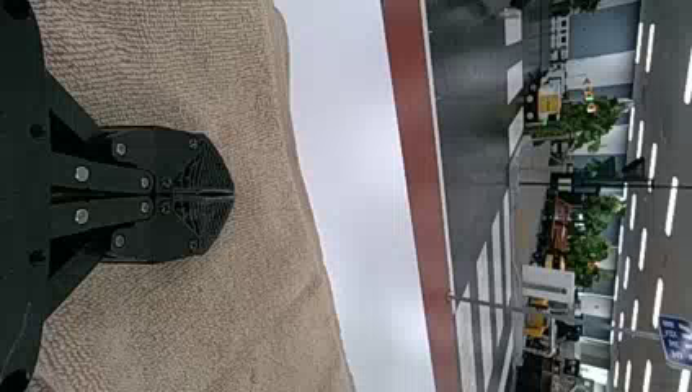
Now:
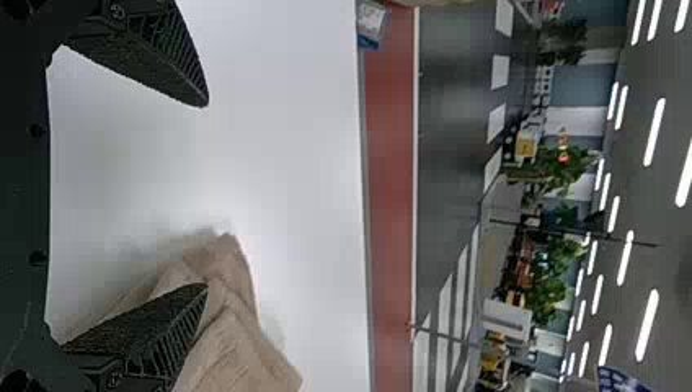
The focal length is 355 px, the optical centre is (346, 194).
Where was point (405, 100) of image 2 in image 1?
[418, 62]
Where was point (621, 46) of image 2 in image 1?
out of view
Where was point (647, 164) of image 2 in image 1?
[687, 99]
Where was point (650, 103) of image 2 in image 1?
[684, 37]
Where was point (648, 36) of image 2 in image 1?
out of view
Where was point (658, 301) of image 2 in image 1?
out of view
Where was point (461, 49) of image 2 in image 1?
[470, 5]
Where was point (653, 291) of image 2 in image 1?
out of view
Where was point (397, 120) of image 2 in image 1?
[412, 83]
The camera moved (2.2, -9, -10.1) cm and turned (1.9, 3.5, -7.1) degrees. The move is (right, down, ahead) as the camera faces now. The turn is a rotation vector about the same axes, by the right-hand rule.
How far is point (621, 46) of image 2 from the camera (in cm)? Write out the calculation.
Same point in image 1: out of view, so can't triangulate
Depth: about 1115.9 cm
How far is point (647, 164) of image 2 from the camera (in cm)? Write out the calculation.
Same point in image 1: (687, 99)
Lens distortion: small
With the camera's turn undone = (687, 99) rotated by (-1.9, -3.5, 7.1) degrees = (653, 155)
Disparity in y = 155 - 164 = -9 px, too small to triangulate
Depth: about 667.2 cm
